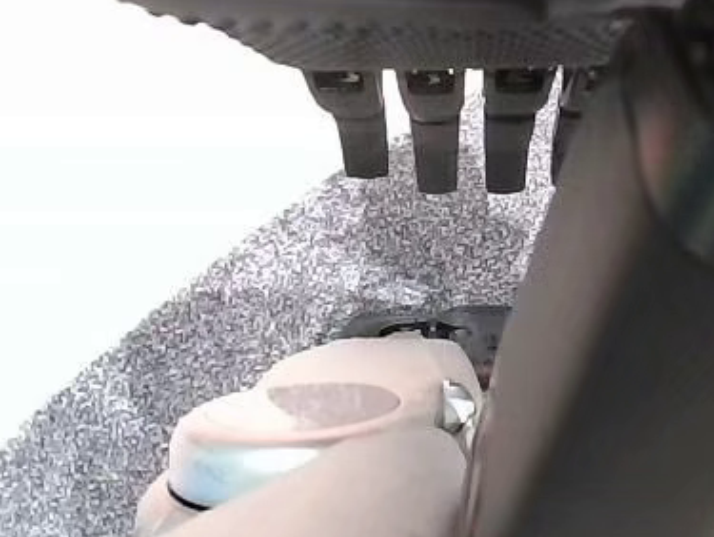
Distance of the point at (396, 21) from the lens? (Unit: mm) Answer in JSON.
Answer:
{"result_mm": 68}
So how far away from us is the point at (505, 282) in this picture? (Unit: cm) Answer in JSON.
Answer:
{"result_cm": 49.2}
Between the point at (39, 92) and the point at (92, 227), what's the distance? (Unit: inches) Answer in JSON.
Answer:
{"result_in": 5.0}
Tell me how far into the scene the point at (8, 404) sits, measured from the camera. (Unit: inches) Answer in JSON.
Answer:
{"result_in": 20.5}
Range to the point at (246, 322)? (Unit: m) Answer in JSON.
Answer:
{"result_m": 0.510}
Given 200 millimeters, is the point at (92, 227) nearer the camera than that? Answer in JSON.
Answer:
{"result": false}
